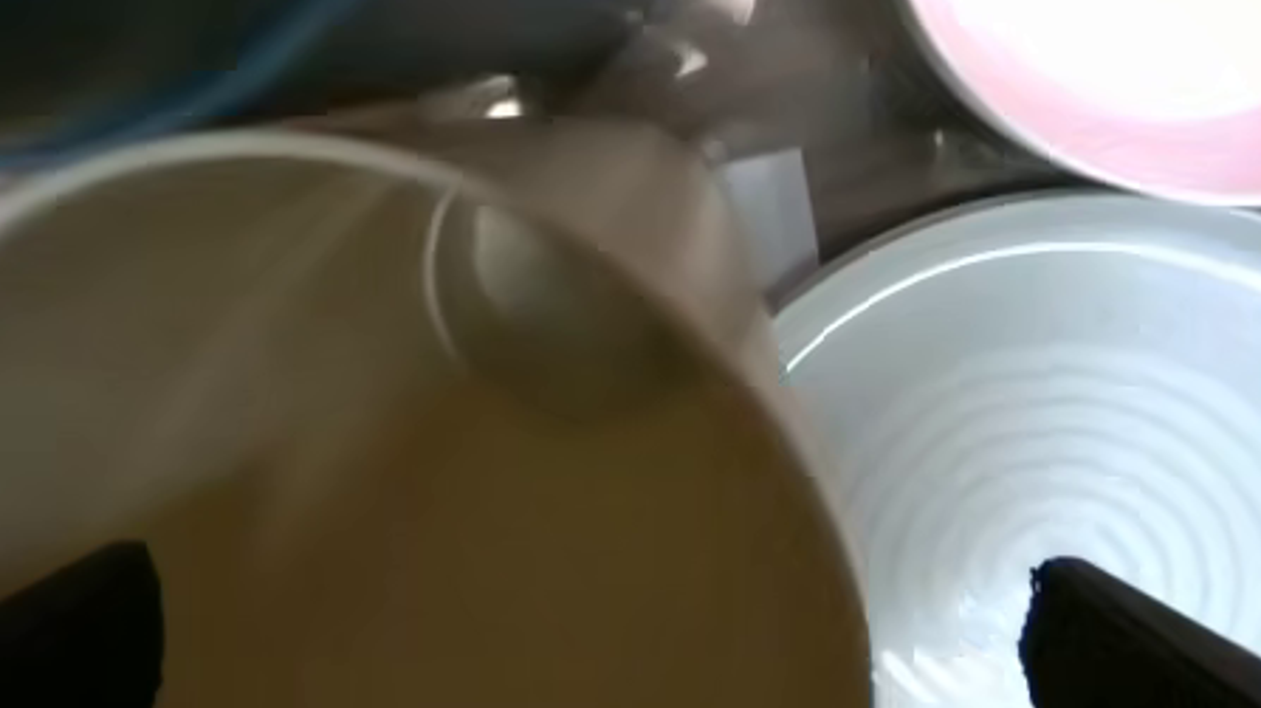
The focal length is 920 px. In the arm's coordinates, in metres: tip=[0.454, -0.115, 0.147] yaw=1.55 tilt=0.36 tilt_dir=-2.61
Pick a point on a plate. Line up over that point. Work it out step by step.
Plate: at (1135, 385)
Where the gripper would land: (707, 317)
Offset right in the picture: about 0.097 m
Offset up in the picture: about -0.010 m
Picture right, in the arm's axes = (cos(yaw), sin(yaw)) = (cos(1.55), sin(1.55)) = (0.021, 1.000)
Picture up, in the arm's axes = (-sin(yaw), cos(yaw)) = (-1.000, 0.021)
Move = offset right * picture right + offset up * picture up = 0.097 * (0.021, 1.000) + (-0.010) * (-1.000, 0.021) = (0.012, 0.097) m
Target = tip + move = (0.454, -0.115) + (0.012, 0.097) = (0.466, -0.018) m
Distance to move = sqrt(0.012^2 + 0.097^2) = 0.098 m
Lined up to begin with (within 0.02 m)? 0.098 >= 0.02, so no
